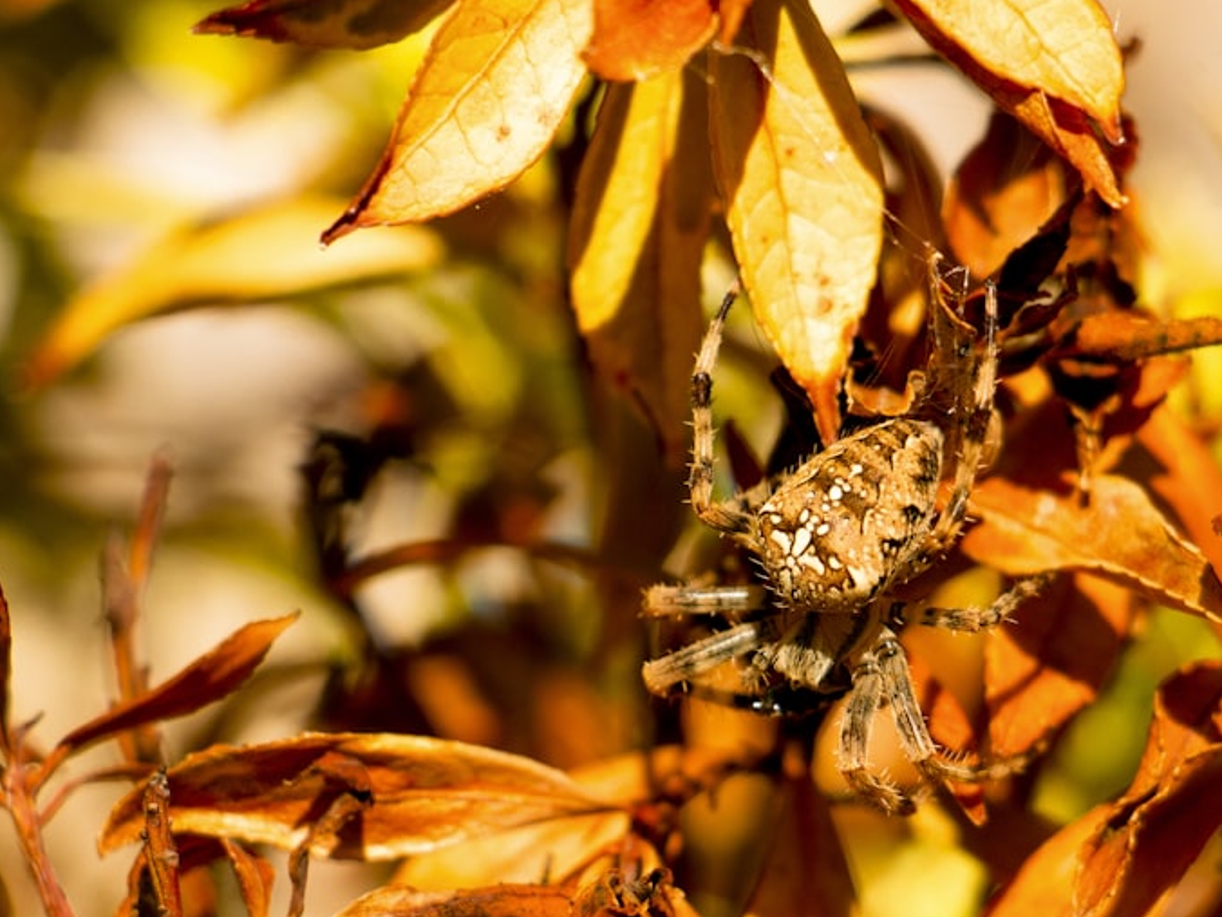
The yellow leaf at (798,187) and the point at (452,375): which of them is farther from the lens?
the point at (452,375)
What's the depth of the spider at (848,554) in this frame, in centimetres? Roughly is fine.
17 centimetres
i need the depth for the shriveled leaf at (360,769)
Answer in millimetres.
153 millimetres
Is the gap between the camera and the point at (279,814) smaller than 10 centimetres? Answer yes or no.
no
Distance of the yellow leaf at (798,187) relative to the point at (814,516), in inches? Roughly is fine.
1 inch
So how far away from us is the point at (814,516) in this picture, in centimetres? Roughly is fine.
16 centimetres
